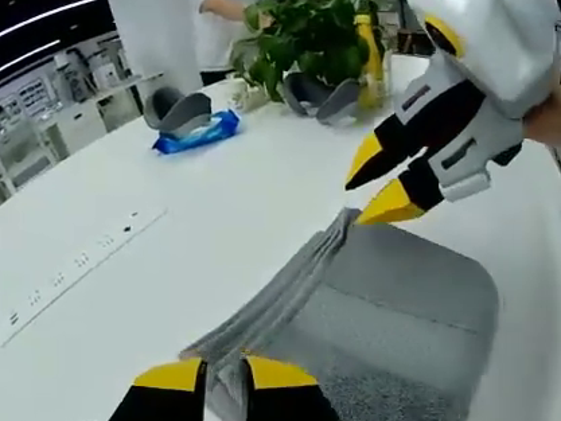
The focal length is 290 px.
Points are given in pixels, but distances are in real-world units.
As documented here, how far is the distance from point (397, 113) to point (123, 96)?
432.5 centimetres

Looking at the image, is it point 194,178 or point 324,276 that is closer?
point 324,276

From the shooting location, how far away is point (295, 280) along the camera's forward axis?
229 millimetres

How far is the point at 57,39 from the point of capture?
144.10 inches

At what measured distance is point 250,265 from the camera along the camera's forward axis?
26.4cm

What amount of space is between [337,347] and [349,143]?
36.4cm

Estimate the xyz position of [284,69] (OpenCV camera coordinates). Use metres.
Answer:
(0.018, -0.301, 0.557)

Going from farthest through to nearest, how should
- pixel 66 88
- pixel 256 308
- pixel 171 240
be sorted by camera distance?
pixel 66 88 > pixel 171 240 > pixel 256 308

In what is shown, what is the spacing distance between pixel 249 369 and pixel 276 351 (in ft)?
0.257

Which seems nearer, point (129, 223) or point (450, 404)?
point (450, 404)

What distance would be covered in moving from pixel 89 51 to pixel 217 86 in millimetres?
5621

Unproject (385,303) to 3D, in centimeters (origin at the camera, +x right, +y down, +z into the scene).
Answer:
(8.1, 6.7, 19.7)

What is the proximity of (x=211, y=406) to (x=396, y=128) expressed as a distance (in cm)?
22.7

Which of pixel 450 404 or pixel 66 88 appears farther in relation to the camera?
pixel 66 88

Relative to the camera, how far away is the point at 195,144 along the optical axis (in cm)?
52.3

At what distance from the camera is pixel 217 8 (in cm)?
106.0

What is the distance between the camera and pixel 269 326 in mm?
194

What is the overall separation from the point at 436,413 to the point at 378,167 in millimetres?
166

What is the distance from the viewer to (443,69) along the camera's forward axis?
149mm

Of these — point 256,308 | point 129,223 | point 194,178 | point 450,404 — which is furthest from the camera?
point 194,178

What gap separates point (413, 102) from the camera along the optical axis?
0.562 ft

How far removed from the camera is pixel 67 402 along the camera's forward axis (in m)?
0.146

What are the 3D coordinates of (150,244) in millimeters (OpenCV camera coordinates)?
(-151, 38, 306)
